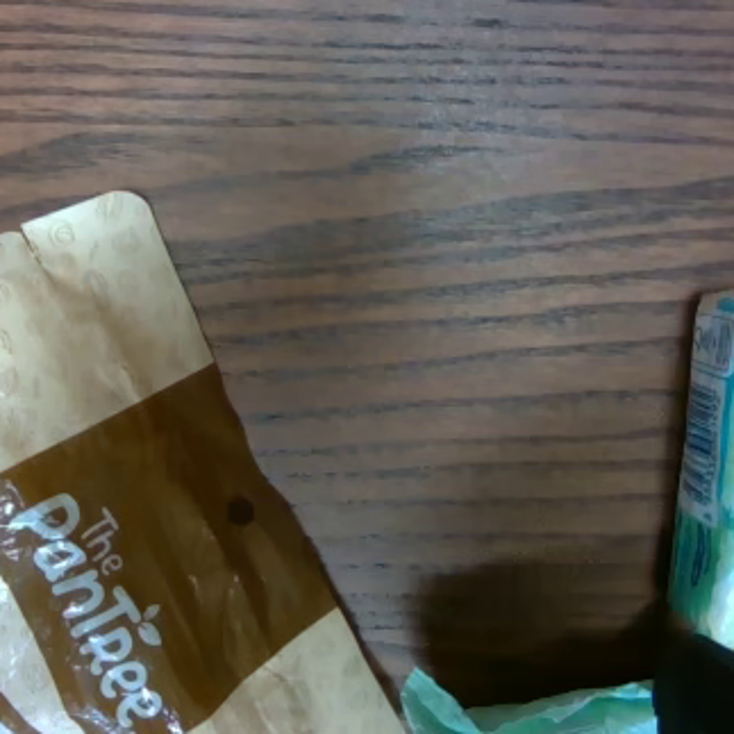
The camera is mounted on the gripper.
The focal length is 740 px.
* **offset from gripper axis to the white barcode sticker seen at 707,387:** 3.4 in to the right, then 0.3 in up
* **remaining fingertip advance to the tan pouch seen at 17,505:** 2.1 in
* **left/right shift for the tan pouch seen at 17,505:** 2.3 in to the left
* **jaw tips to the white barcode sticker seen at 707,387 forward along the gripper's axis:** 2.8 in
